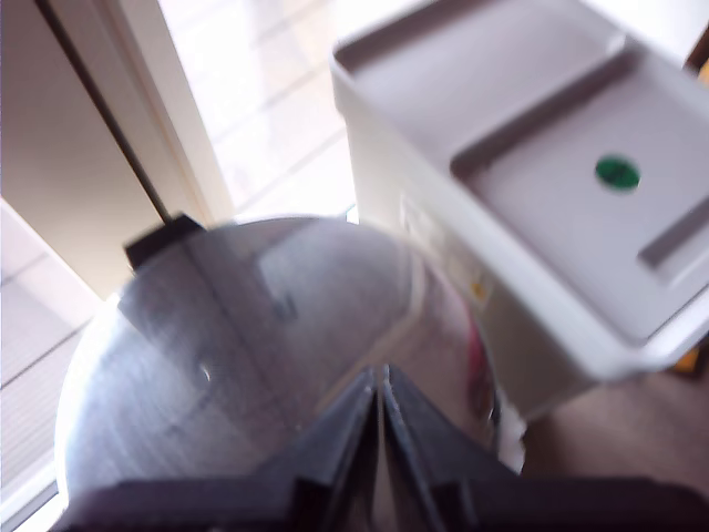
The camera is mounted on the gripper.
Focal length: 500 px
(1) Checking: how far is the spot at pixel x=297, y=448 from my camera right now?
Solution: 3.5 in
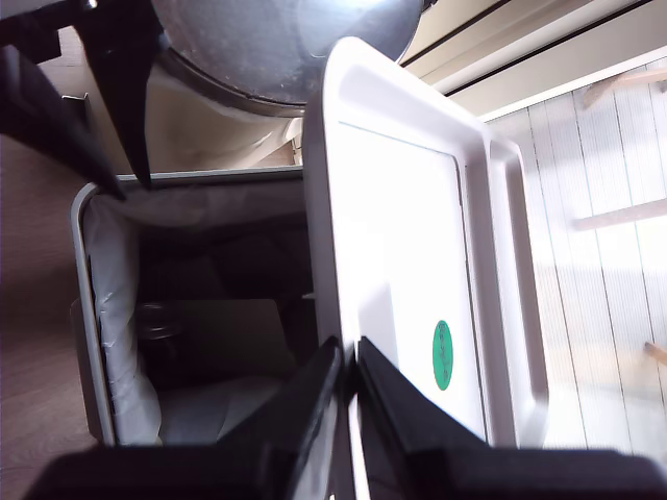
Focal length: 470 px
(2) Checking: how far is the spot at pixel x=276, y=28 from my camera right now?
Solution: 14.7 in
